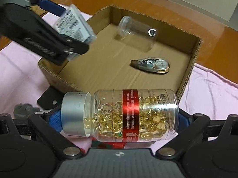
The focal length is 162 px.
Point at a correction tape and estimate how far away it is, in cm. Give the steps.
Pixel: (151, 65)
Edges: (130, 63), (169, 67)
Apparent span = √((169 − 130)² + (67 − 63)²) = 39 px
True span ≈ 8.7 cm
Depth = focal length × true span / apparent span = 162 × 8.7 / 39 = 36.1 cm
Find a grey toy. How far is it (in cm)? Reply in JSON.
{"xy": [24, 109], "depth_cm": 26.0}
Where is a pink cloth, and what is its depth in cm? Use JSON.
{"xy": [223, 92], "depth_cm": 32.5}
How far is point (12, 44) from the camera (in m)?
0.414
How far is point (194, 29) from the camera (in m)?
0.469
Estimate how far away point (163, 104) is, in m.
0.111
